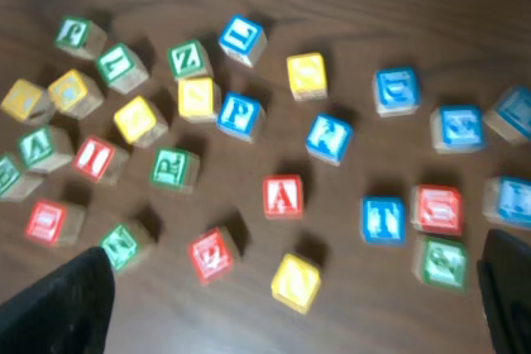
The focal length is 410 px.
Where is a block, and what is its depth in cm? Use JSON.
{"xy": [296, 280], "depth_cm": 31.4}
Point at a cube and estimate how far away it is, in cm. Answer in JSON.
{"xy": [518, 118], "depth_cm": 31.6}
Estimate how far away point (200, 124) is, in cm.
38.1
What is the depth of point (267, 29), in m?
0.393
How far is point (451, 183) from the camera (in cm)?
34.2
